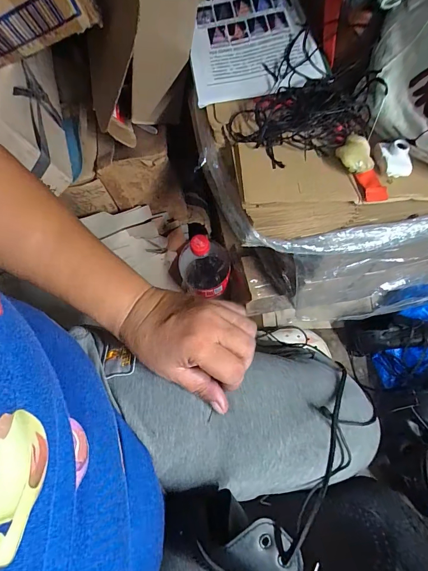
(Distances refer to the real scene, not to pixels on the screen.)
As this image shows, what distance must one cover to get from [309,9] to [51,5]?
0.30m

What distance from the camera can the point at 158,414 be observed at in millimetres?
286

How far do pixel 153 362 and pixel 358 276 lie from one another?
36.2 cm

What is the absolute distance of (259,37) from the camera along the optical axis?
42.3cm

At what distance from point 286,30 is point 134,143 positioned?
249mm

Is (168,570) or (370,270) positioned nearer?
(168,570)

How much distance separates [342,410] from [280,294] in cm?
31.0

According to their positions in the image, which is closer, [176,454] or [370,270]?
[176,454]

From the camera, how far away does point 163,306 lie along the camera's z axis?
0.29 metres

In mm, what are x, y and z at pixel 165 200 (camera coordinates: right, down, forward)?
(-83, -146, 576)

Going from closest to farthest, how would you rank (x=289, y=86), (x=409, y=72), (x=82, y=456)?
1. (x=82, y=456)
2. (x=409, y=72)
3. (x=289, y=86)

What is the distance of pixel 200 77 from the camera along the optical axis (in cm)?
40.9

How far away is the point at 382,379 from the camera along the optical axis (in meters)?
0.70

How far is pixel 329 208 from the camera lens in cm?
37.1

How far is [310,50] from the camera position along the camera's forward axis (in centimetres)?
40.4

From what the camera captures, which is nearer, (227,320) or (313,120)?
(227,320)

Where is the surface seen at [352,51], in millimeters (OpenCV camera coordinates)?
(159, -268, 385)

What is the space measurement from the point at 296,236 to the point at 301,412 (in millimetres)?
196

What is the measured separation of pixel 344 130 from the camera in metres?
0.39

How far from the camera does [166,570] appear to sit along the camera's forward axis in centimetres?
26.4

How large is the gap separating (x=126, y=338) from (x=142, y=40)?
0.54 meters

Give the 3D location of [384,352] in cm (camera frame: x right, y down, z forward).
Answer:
(36.5, 14.4, 72.1)

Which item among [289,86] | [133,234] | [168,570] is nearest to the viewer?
[168,570]
